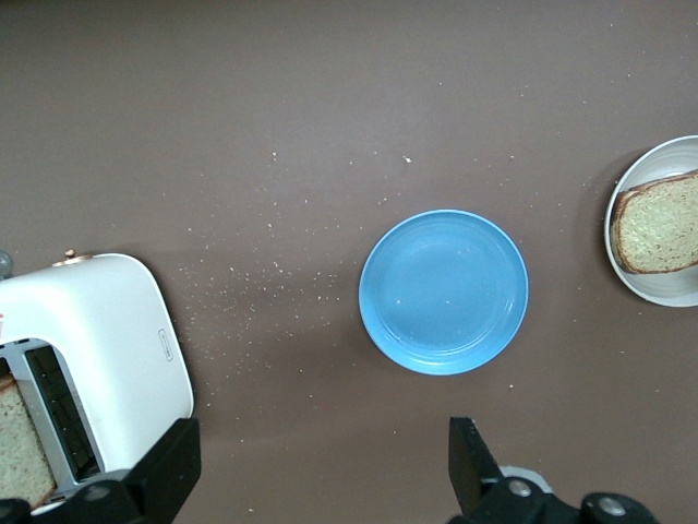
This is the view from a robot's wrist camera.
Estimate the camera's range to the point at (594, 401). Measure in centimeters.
Its depth is about 54.4 cm.
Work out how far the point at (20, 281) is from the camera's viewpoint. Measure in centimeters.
It's roughly 35.5 cm from the lens.
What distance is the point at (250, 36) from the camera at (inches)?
That's 18.4 in.
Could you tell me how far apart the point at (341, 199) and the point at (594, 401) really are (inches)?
Somewhere around 16.4 in.
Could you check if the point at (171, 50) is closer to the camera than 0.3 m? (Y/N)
N.
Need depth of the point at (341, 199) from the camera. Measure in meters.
It's 0.498 m away.
